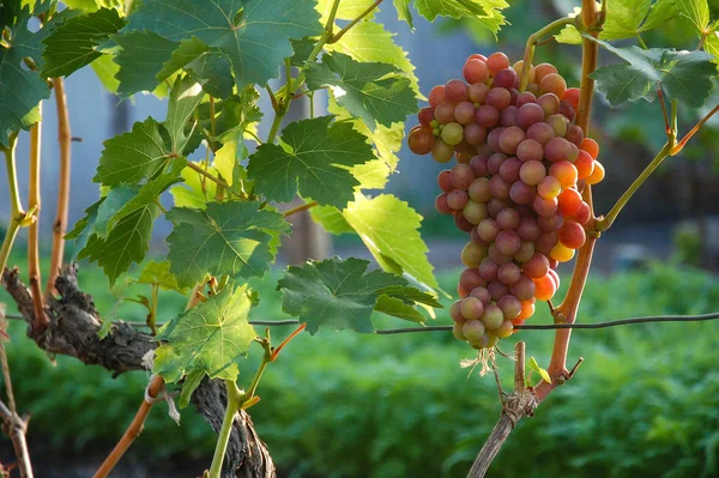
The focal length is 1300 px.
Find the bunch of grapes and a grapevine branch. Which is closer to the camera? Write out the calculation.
Bunch of grapes: at (507, 187), depth ≈ 83.3 cm
Grapevine branch: at (60, 181), depth ≈ 117.3 cm
Compare the depths: 83.3 < 117.3
Closer: bunch of grapes
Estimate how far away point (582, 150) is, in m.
0.843
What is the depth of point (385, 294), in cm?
85.8
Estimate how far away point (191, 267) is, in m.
0.827
